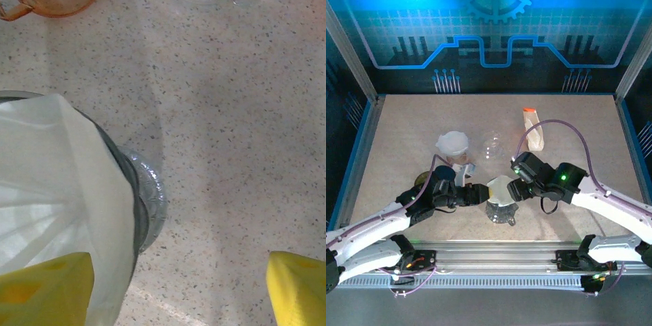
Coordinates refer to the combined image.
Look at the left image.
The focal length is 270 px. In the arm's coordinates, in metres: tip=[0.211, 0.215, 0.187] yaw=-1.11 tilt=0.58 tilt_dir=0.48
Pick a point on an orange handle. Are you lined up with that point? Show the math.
Orange handle: pixel (12, 11)
Spot straight below the gripper: (181, 221)
Gap right in the picture ≈ -0.154 m
Gap up in the picture ≈ 0.197 m
Picture right, in the arm's axes = (cos(yaw), sin(yaw)) = (cos(-1.11), sin(-1.11)) = (0.445, -0.896)
Picture up, in the arm's axes = (-sin(yaw), cos(yaw)) = (0.896, 0.445)
Move = gap right × picture right + gap up × picture up = -0.154 × (0.445, -0.896) + 0.197 × (0.896, 0.445) = (0.108, 0.226) m
Target = tip + move = (0.211, 0.215) + (0.108, 0.226) = (0.319, 0.441) m
Length of the move = √(0.108² + 0.226²) = 0.250 m
Lined up (within 0.02 m)? 0.250 ≥ 0.02, so no
